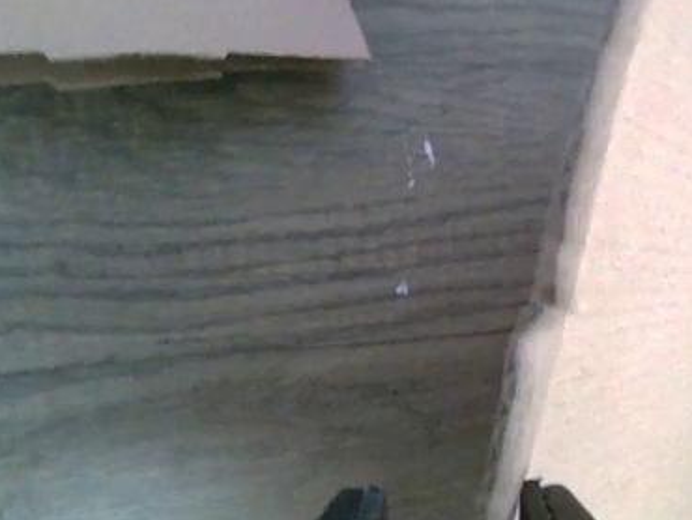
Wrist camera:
Which is nearest the camera out of the spot at x=17, y=285 and the spot at x=490, y=231? spot at x=17, y=285
The spot at x=490, y=231 to the spot at x=45, y=492, how far, in millimeters? Digits only. 200
Can you tell how far the spot at x=189, y=500 is from the camera, in millimeters? Digits only. 272
What's the camera's distance to the spot at x=288, y=36, in millimeters? Digits only. 289
